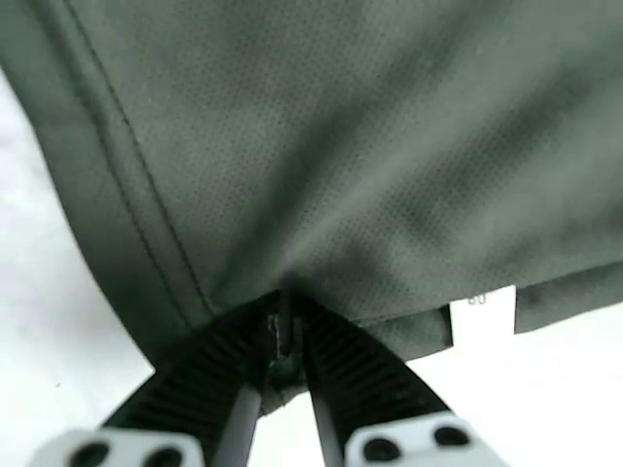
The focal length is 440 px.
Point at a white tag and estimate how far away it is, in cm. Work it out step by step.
Pixel: (482, 307)
Edges: (452, 323), (514, 313)
Span in the image = √((514 - 452)² + (323 - 313)²) = 63 px
Physical span ≈ 1.8 cm
Depth = focal length · physical span / span in the image = 440 · 1.8 / 63 = 12.6 cm
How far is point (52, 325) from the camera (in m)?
0.133
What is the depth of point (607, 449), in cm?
14.8
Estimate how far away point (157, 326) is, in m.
0.126
